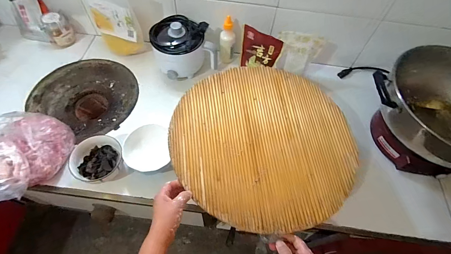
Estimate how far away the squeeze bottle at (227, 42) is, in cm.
86.2
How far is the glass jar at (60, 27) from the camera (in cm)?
90.2
